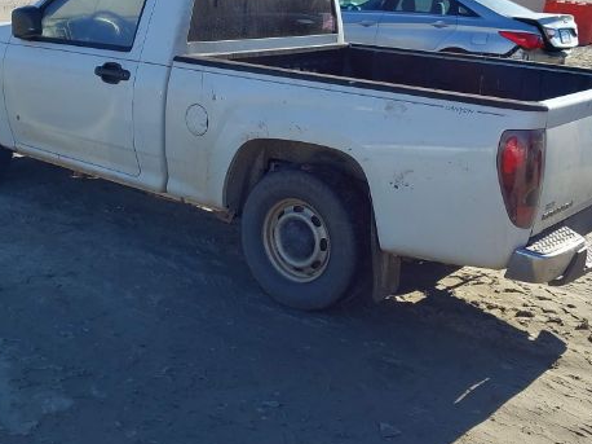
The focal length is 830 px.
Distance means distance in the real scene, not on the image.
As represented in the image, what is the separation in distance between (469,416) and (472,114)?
1.34 meters

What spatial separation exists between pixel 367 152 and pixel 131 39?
1931 mm

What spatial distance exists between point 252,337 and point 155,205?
2.27 metres

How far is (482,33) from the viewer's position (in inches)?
420

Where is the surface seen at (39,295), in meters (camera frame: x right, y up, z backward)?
(-1.45, -0.42, -4.70)

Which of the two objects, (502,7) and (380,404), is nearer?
(380,404)

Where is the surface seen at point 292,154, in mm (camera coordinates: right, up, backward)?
(-19, 369, -4560)

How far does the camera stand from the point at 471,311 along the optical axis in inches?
192

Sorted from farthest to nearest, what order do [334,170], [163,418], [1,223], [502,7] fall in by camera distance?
[502,7] > [1,223] > [334,170] > [163,418]

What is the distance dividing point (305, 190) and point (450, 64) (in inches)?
71.4

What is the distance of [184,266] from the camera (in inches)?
206

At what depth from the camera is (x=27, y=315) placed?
446 centimetres

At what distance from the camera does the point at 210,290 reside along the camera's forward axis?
193 inches

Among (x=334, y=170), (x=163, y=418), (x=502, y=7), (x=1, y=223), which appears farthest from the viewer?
(x=502, y=7)

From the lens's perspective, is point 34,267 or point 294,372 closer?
point 294,372

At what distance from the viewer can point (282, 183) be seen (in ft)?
14.9

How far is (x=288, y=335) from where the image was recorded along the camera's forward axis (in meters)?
4.42

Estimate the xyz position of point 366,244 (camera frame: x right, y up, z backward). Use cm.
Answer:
(37, -11, -441)

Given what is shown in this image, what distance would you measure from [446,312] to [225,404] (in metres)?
1.62

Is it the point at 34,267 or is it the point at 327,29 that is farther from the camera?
the point at 327,29

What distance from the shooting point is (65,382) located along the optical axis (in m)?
3.85

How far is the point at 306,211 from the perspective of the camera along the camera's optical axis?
15.0ft

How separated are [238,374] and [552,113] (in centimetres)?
188
